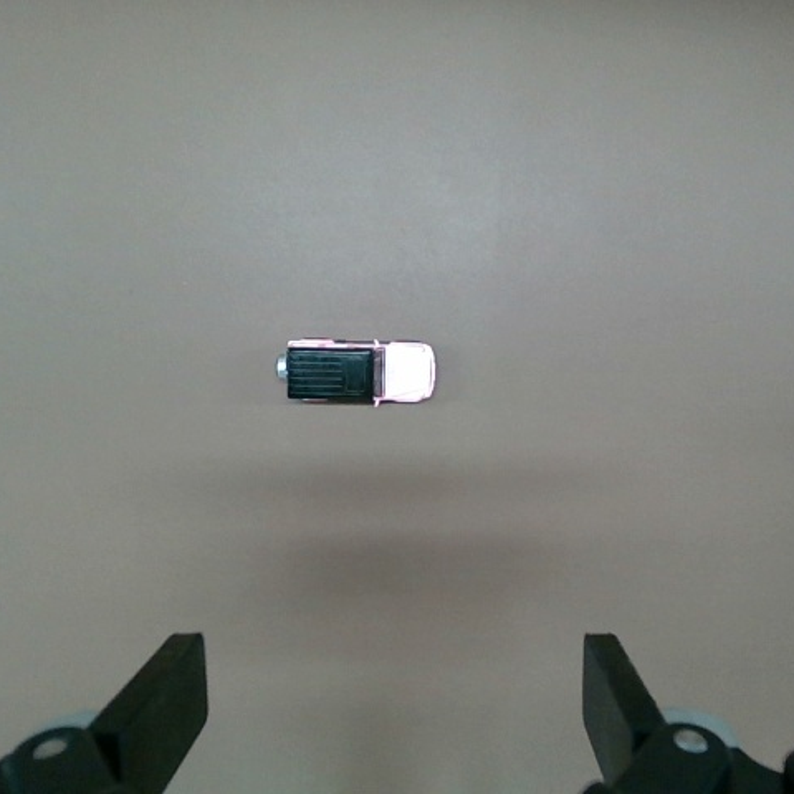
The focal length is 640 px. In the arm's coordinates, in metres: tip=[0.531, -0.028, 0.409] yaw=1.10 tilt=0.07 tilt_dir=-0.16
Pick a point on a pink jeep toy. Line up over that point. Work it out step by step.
Pink jeep toy: at (358, 373)
Spot straight below the gripper: (415, 403)
Gap right in the image ≈ -0.045 m
Gap up in the image ≈ 0.032 m
Image right, in the arm's axes = (cos(yaw), sin(yaw)) = (cos(1.10), sin(1.10)) = (0.454, 0.891)
Image up, in the arm's axes = (-sin(yaw), cos(yaw)) = (-0.891, 0.454)
Move = gap right · image right + gap up · image up = -0.045 · (0.454, 0.891) + 0.032 · (-0.891, 0.454) = (-0.049, -0.026) m
Goal = tip + move = (0.531, -0.028) + (-0.049, -0.026) = (0.482, -0.054) m
Distance to move = √((-0.049)² + (-0.026)²) = 0.055 m
Lined up before the move (within 0.02 m)? 0.055 ≥ 0.02, so no
